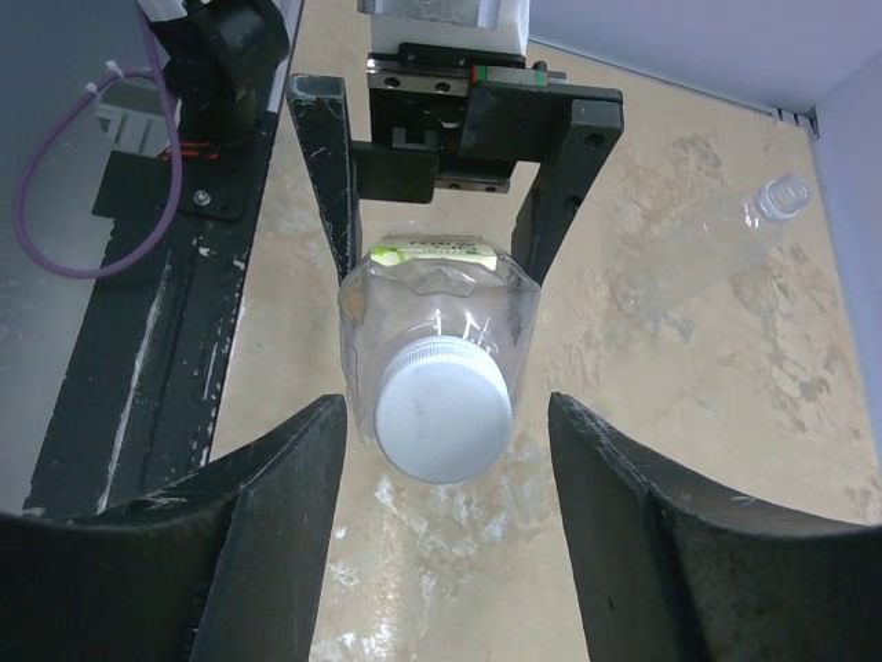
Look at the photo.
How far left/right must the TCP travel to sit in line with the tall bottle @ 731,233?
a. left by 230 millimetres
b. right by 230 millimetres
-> b
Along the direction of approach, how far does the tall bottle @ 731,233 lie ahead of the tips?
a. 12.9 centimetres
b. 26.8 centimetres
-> b
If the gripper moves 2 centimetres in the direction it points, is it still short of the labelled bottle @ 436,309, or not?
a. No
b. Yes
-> b
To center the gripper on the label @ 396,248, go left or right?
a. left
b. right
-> a
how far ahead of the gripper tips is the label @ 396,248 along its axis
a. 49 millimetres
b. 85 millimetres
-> b
